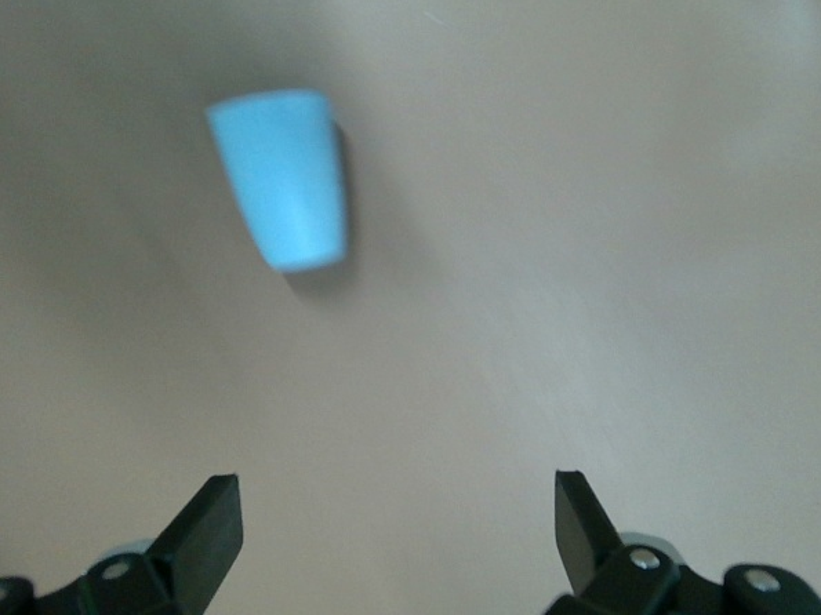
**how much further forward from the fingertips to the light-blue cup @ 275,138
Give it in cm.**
17.4

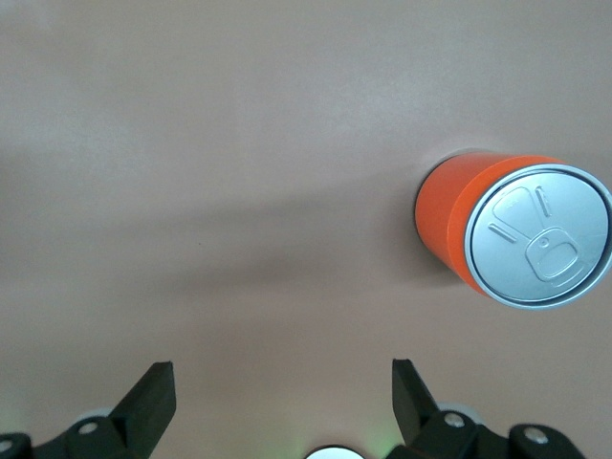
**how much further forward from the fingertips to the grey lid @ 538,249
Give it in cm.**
23.5

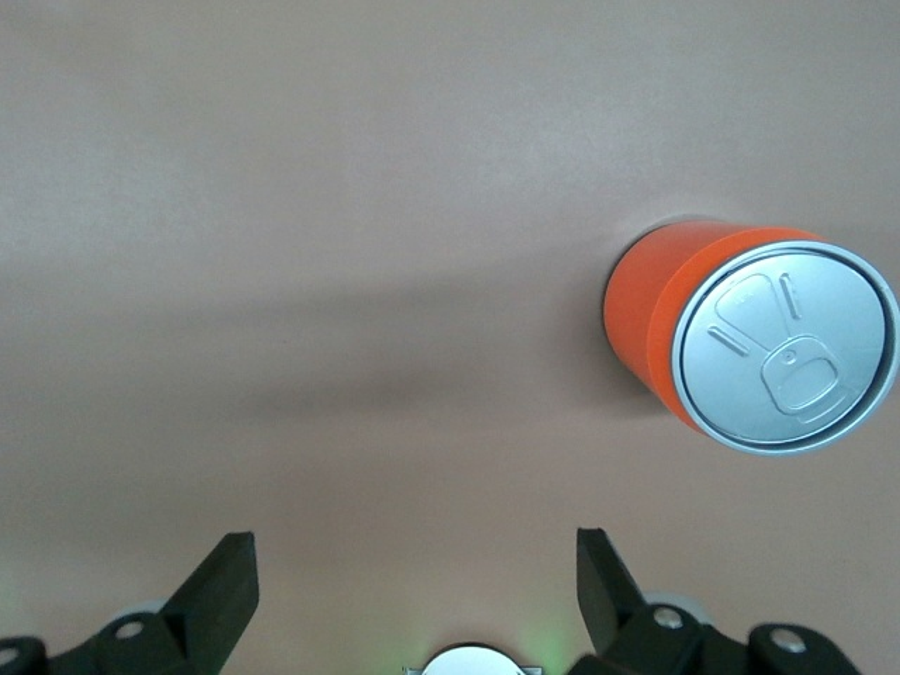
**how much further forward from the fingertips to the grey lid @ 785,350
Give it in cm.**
23.2

